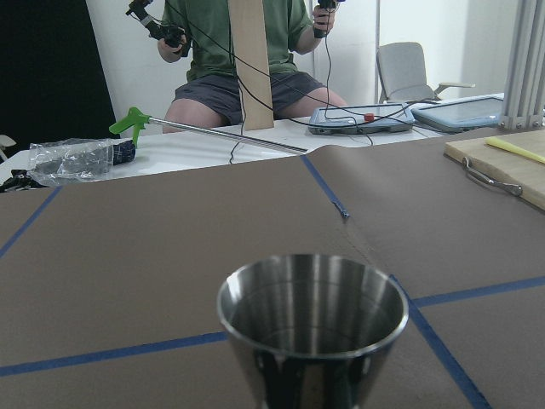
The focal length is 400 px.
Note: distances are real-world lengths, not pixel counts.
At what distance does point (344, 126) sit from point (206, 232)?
74.7 cm

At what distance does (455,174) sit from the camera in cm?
55.2

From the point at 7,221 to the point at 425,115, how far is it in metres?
1.029

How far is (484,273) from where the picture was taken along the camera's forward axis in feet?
1.152

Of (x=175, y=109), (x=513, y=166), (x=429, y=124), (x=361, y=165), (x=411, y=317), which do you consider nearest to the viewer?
(x=411, y=317)

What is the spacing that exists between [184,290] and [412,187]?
326 mm

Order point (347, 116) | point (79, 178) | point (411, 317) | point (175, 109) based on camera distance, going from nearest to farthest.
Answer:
1. point (411, 317)
2. point (79, 178)
3. point (347, 116)
4. point (175, 109)

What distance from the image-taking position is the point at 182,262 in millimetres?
410

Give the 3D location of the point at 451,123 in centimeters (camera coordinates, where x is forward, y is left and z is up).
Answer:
(103.2, -46.6, 21.6)

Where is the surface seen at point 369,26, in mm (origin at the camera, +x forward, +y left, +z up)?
(2456, -597, 1117)

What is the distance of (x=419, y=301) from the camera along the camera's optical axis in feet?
1.072

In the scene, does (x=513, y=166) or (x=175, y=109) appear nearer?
(x=513, y=166)

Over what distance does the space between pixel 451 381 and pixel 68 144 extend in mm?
901

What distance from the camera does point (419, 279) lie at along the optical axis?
35.3 centimetres

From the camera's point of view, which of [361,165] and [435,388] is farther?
[361,165]

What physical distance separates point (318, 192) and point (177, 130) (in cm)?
89.7

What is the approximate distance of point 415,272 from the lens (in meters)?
0.362

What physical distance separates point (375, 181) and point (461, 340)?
0.987ft

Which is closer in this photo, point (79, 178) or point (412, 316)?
point (412, 316)

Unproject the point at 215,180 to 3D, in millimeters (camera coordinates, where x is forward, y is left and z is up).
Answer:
(611, 89, 41)

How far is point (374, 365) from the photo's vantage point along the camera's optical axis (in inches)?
6.90

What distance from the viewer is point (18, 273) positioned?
41.6cm

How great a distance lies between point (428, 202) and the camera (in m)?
0.483
